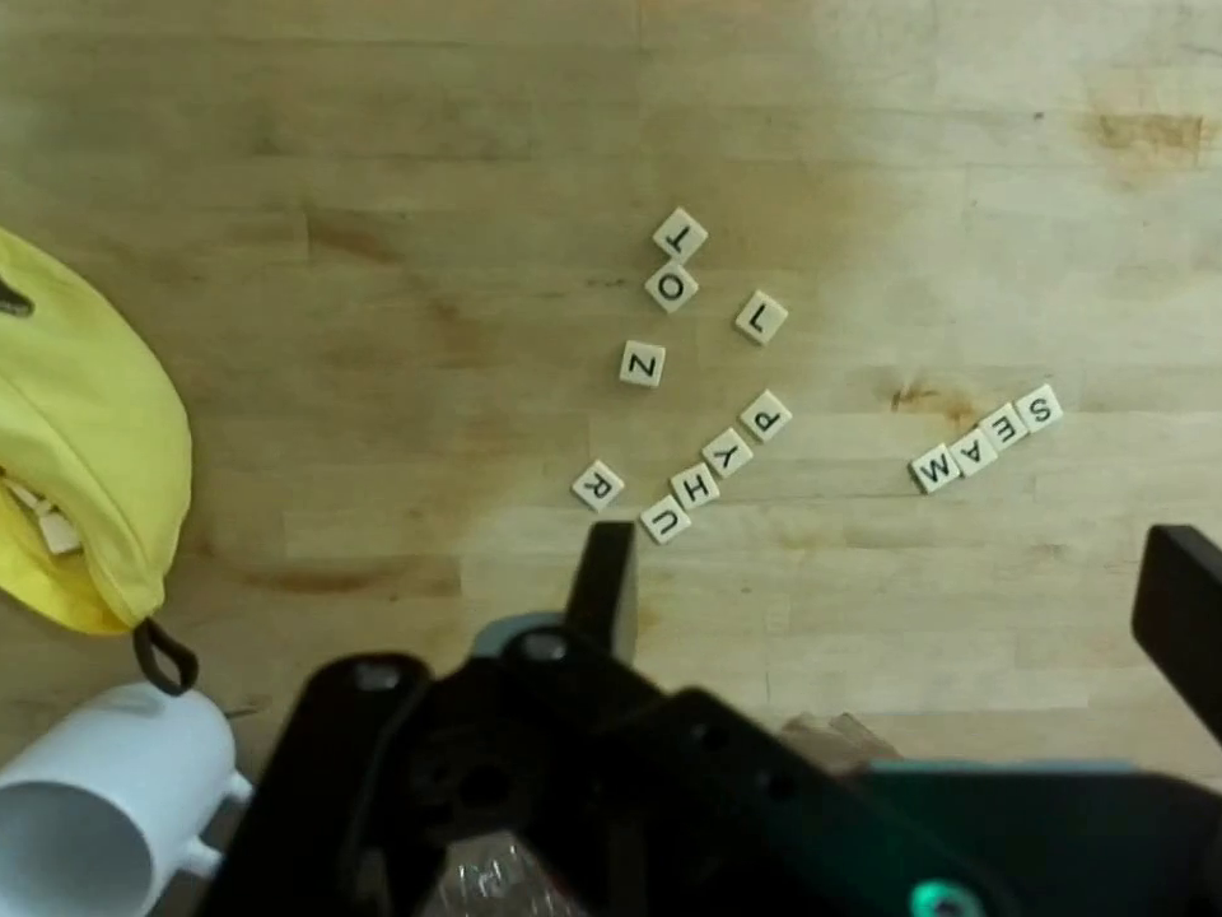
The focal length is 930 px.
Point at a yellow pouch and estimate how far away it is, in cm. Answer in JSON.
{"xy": [29, 390], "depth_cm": 38.8}
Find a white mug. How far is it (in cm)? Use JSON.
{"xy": [74, 836], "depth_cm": 42.1}
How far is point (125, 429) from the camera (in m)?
0.407
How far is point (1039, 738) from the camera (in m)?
0.506
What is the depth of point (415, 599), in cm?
46.1
